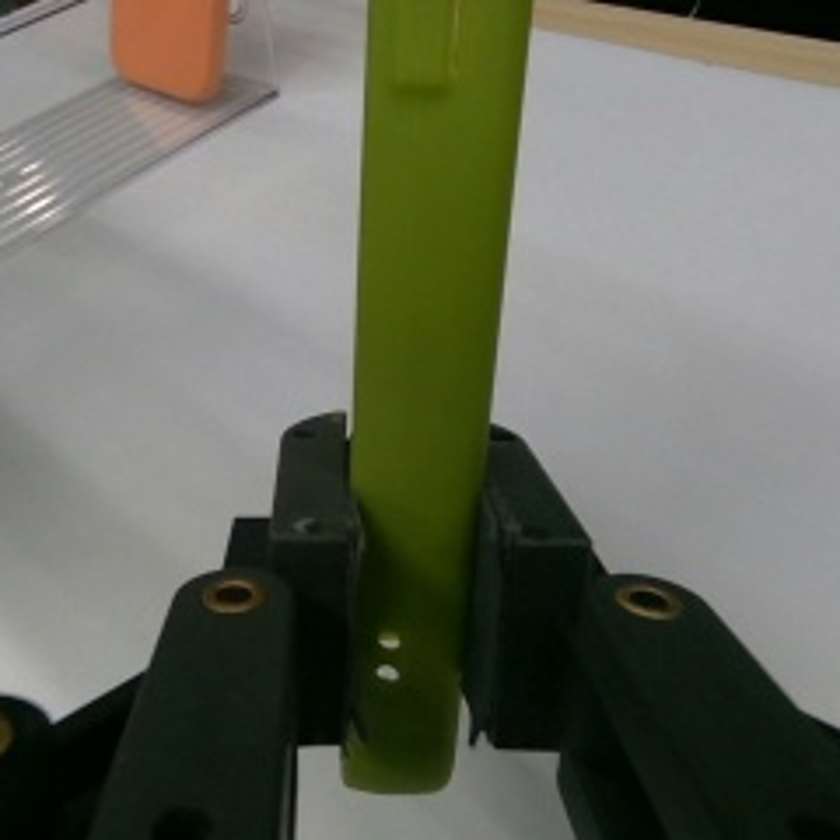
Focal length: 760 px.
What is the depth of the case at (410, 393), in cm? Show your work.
Physical span ≈ 1.5 cm
Endpoints: (356, 389), (493, 400)
Span in pixels = √((493 − 356)² + (400 − 389)²) = 137 px
Distance = focal length × physical span / span in pixels = 760 × 1.5 / 137 = 8.3 cm
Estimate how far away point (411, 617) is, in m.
0.088
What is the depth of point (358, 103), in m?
0.338
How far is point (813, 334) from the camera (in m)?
0.211
